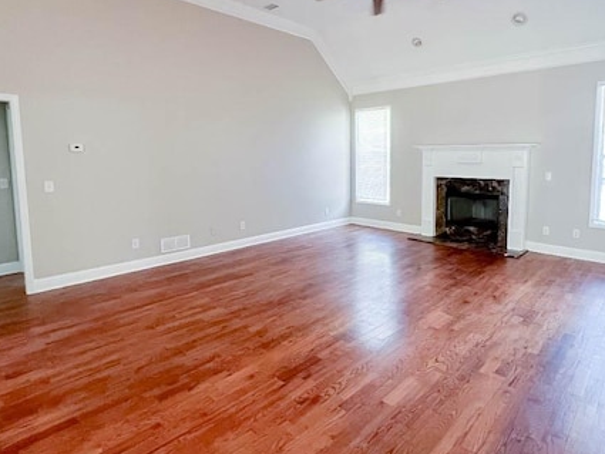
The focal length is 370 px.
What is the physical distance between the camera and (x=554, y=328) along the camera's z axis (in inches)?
123

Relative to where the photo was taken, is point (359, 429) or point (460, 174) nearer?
point (359, 429)

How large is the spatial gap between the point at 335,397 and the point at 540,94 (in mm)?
5237

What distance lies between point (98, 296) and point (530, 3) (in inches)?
246

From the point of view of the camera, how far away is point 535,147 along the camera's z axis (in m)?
5.18

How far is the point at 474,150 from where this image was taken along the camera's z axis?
5762mm

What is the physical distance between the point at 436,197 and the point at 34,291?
5779 millimetres

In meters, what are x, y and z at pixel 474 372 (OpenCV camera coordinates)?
(1.22, 1.01, 2.60)

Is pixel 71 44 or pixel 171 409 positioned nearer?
pixel 171 409

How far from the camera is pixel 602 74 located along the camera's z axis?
441cm

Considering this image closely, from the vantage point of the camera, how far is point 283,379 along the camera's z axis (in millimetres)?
2711

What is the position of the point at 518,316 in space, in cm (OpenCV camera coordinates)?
(205, 83, 337)

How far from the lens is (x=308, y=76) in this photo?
22.3 feet

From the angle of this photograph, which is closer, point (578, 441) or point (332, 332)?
point (578, 441)

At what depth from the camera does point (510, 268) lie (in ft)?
15.6

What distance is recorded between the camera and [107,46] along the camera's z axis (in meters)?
4.66

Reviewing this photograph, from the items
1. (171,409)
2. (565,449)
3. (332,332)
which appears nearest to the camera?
(565,449)

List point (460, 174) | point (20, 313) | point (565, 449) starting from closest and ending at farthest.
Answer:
point (565, 449)
point (20, 313)
point (460, 174)

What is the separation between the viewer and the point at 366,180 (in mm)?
7796

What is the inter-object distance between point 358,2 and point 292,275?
4.07m

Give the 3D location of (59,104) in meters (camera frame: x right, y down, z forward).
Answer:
(-2.71, -1.42, 4.47)

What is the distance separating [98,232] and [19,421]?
2803 millimetres

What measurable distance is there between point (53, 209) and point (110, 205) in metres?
0.57
